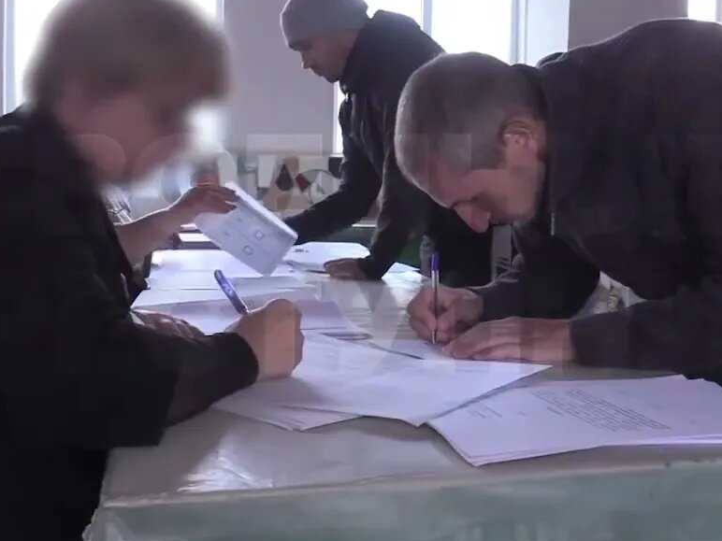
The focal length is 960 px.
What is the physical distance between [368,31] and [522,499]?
1929 mm

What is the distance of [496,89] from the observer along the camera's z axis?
1.13 meters

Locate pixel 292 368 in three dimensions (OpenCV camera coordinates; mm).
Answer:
(-72, 103, 1005)

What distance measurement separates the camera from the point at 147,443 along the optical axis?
0.77 m

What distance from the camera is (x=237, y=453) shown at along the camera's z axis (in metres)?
0.74

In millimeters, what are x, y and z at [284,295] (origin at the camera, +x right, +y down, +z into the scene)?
(-131, 43, 1654)

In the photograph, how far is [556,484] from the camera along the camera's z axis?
0.69 m

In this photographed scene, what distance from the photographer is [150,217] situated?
1752 mm

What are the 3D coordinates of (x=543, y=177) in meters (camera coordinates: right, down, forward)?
(0.23, -0.12, 1.20)

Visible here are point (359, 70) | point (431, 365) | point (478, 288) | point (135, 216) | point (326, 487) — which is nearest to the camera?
point (326, 487)

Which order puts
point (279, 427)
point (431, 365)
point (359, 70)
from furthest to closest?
point (359, 70) > point (431, 365) > point (279, 427)

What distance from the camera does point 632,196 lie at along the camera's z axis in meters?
1.19

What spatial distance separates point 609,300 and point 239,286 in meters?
1.13

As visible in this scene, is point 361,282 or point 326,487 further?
point 361,282

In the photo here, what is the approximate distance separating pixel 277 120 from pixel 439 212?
244 centimetres

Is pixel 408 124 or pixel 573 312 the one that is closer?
pixel 408 124

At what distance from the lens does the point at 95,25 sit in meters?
0.83

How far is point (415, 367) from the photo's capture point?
107 centimetres

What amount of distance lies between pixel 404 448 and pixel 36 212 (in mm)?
352

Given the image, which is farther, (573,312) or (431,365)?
(573,312)

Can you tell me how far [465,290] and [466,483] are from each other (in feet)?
2.58

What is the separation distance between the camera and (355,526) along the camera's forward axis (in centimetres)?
66

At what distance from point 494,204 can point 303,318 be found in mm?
358
